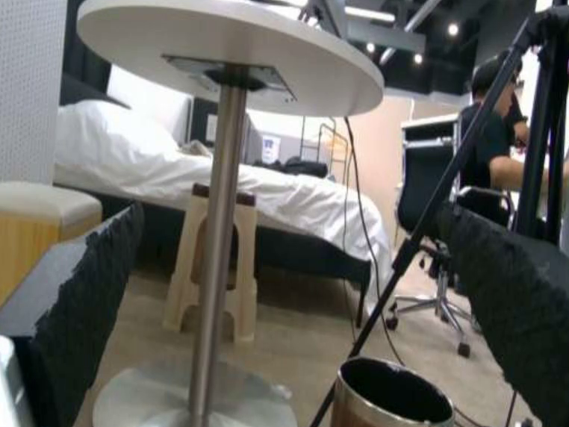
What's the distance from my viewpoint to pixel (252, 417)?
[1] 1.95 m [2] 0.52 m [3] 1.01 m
3

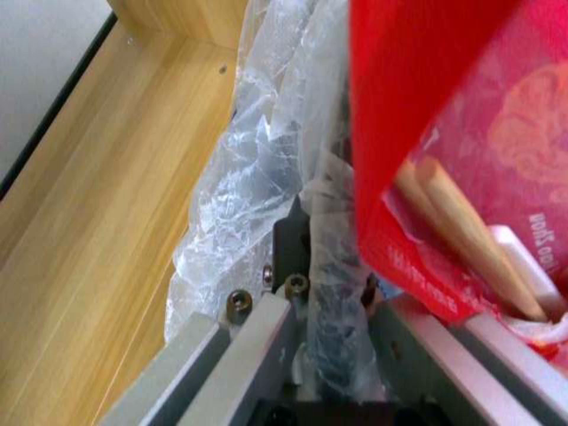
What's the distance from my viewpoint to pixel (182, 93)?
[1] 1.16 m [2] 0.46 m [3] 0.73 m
2

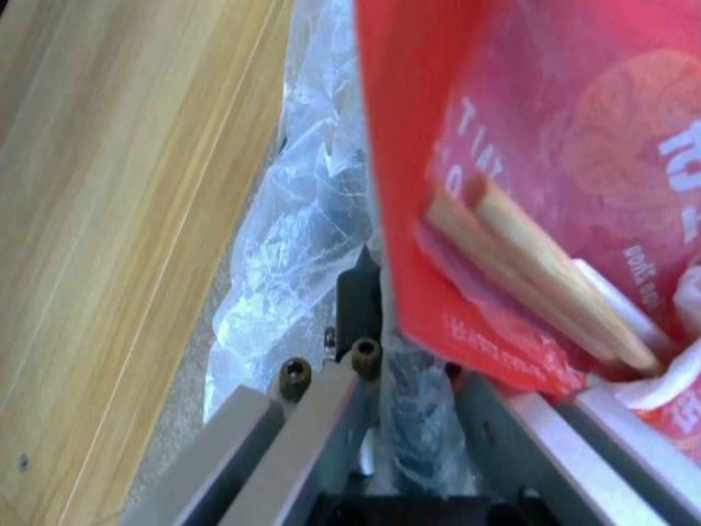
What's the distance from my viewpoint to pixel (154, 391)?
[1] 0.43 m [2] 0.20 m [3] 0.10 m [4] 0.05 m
1

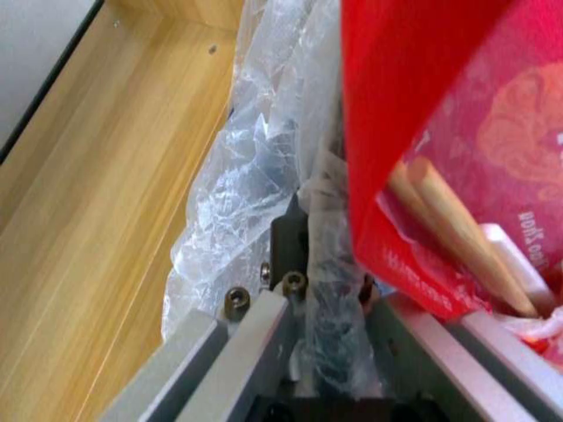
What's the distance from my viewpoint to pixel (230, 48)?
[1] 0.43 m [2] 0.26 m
1

